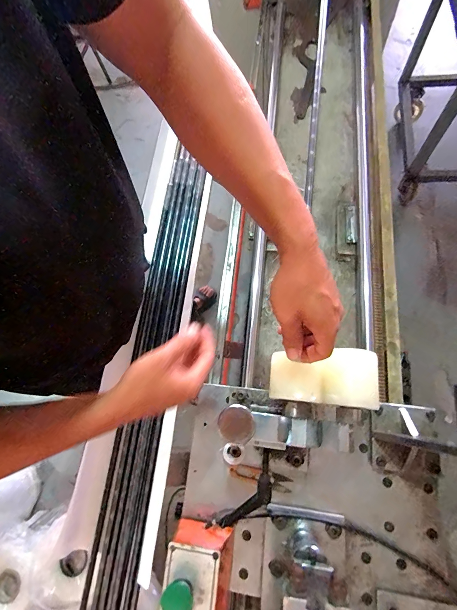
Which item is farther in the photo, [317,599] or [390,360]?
[390,360]

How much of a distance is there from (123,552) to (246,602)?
0.240 meters

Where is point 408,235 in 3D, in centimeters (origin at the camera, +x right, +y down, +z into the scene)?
(96.0, -37.1, 159.4)

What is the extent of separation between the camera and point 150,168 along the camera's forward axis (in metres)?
0.708

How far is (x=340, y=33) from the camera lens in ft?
3.324

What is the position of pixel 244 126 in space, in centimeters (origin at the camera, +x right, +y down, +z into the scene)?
(1.6, -17.6, 29.4)

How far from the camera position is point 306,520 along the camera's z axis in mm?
480

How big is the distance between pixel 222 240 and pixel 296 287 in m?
1.343

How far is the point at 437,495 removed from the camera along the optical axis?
46.9 cm

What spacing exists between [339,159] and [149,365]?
789 millimetres

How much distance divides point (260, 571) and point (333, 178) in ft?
2.905

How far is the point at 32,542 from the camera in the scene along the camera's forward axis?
1091 mm

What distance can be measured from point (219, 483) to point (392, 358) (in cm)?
42.4

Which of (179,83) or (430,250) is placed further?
(430,250)

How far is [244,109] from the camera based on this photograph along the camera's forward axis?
294 millimetres

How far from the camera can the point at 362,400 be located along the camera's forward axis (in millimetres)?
373

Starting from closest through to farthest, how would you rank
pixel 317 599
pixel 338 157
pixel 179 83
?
pixel 179 83, pixel 317 599, pixel 338 157

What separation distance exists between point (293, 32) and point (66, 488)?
2005mm

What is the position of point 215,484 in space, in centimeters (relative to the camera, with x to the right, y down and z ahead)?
(-2.2, 30.5, 50.8)

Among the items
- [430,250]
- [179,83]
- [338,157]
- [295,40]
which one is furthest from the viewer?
[430,250]

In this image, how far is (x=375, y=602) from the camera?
1.418 ft

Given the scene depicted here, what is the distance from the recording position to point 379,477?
48.7 centimetres

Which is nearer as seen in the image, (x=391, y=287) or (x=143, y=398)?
(x=143, y=398)
